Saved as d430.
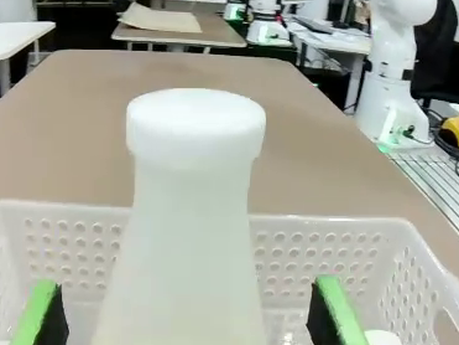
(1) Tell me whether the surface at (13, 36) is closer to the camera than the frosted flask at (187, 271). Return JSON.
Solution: {"value": false}
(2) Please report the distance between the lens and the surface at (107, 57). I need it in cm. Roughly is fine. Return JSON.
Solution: {"value_cm": 98}
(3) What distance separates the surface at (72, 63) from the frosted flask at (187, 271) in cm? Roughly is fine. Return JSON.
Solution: {"value_cm": 86}
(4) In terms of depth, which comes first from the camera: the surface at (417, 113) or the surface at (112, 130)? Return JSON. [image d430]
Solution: {"value": "surface at (112, 130)"}
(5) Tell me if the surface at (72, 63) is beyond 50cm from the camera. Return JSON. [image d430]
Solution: {"value": true}
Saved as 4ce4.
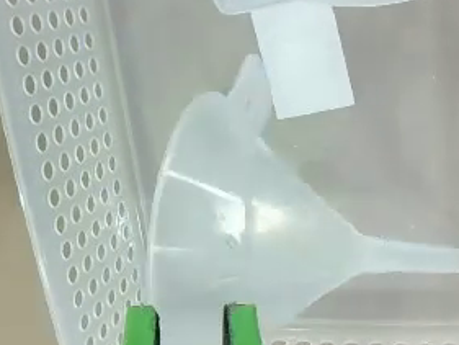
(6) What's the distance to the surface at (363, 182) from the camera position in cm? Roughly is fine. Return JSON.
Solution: {"value_cm": 27}
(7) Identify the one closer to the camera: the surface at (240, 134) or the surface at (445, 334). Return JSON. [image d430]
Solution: {"value": "surface at (240, 134)"}
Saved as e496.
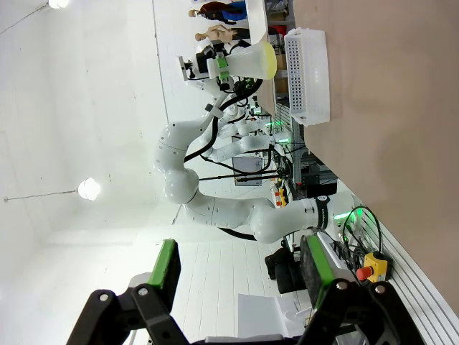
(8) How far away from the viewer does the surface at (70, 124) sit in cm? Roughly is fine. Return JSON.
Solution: {"value_cm": 389}
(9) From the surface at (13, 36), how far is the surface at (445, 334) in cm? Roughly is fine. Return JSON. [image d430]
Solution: {"value_cm": 134}
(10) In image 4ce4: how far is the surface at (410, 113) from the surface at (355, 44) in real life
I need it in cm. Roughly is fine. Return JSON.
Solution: {"value_cm": 4}
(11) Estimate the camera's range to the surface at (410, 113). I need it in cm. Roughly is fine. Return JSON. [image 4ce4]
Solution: {"value_cm": 25}
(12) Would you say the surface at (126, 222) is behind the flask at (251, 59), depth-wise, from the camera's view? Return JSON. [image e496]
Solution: {"value": true}
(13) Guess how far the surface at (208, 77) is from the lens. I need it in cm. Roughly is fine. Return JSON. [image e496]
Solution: {"value_cm": 71}
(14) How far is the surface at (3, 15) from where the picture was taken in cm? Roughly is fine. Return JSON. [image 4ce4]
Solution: {"value_cm": 21}
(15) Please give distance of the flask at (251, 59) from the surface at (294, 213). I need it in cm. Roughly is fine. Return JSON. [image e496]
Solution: {"value_cm": 53}
